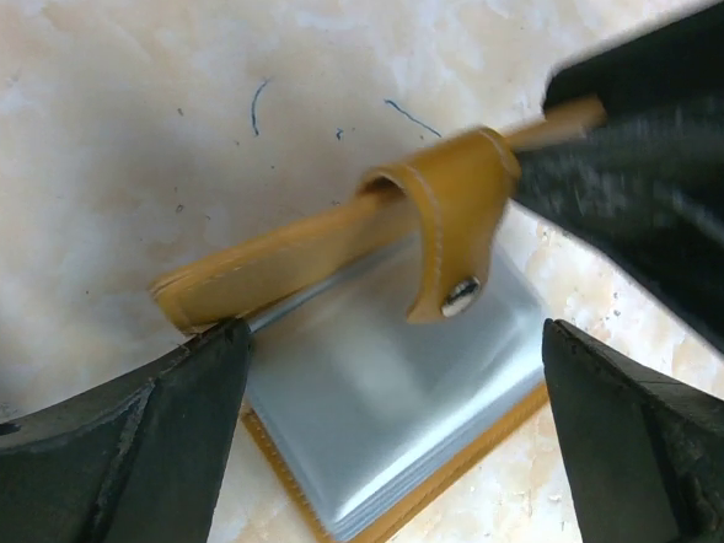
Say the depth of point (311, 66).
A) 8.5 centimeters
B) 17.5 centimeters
B
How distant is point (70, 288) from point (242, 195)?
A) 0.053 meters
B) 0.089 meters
A
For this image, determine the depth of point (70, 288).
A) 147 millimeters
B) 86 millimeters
A
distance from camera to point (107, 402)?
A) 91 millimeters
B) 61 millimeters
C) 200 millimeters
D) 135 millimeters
A
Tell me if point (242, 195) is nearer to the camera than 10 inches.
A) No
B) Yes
B
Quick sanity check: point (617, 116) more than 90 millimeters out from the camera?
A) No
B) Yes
B
